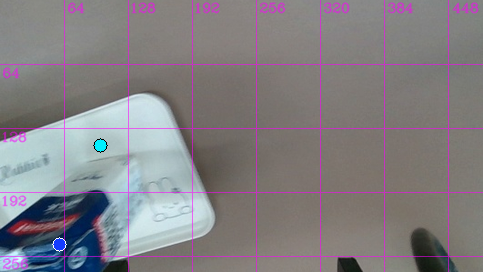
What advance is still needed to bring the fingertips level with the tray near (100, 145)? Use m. 0.303 metres ahead.
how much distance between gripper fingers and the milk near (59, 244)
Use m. roughly 0.199 metres
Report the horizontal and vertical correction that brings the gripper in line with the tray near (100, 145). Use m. Slide 0.192 metres left and 0.013 metres up.
